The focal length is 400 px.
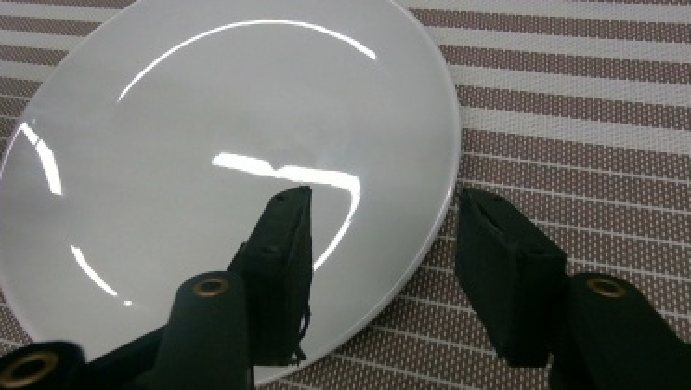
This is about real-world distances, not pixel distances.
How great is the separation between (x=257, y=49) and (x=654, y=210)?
0.18 meters

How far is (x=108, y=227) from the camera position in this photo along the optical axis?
0.18 meters

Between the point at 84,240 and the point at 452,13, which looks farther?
the point at 452,13

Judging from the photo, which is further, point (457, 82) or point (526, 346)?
point (457, 82)

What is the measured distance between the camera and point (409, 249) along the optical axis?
0.14 m

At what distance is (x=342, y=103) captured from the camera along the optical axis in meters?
0.18

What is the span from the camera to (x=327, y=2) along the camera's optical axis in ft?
0.64

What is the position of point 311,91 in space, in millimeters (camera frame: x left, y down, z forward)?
(16, -47, 185)

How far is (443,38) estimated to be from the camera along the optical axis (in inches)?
7.61

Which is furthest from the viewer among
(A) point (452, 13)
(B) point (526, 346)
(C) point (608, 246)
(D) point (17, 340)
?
(A) point (452, 13)

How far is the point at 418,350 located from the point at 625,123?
123mm

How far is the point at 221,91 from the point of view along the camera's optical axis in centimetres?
19.6

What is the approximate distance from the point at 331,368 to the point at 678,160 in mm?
154

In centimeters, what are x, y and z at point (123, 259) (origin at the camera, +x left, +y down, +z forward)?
(9.5, 2.7, 17.2)

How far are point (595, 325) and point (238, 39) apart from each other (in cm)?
19.8

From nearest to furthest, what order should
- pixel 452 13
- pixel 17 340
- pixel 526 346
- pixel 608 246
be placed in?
pixel 526 346
pixel 608 246
pixel 17 340
pixel 452 13

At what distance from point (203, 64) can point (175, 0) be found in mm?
38

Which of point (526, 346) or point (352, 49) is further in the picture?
point (352, 49)

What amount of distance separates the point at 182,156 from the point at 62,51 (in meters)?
0.12

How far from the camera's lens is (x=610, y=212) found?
0.492ft

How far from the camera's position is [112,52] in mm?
204

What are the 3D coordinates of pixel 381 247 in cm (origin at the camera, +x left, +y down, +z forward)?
(-1.3, 1.9, 14.6)

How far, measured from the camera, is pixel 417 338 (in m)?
0.14
